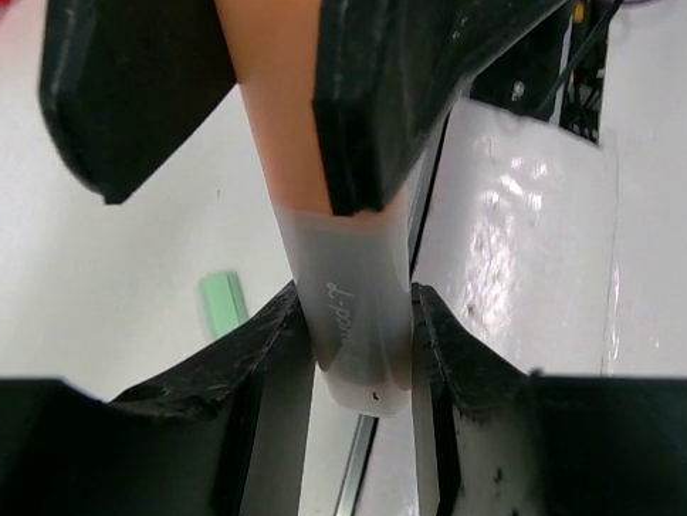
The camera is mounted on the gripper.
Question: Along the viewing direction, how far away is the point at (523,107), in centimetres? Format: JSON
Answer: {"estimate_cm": 44.0}

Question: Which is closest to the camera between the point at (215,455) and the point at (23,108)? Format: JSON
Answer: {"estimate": "point at (215,455)"}

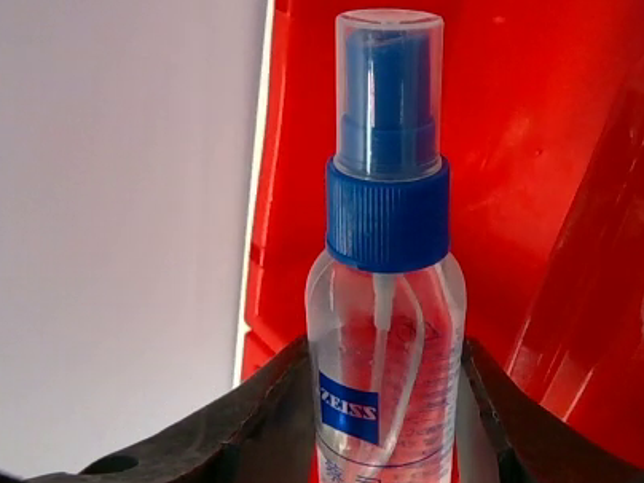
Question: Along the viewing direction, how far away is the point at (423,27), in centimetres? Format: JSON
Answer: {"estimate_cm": 9.7}

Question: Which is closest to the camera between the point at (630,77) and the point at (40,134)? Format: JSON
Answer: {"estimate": "point at (630,77)"}

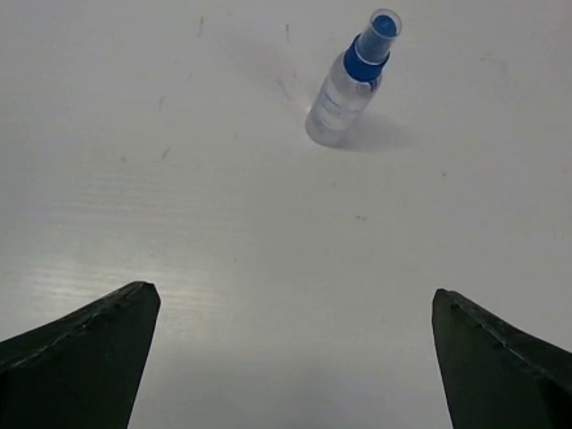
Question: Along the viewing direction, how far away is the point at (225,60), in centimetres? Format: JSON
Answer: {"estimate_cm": 38.0}

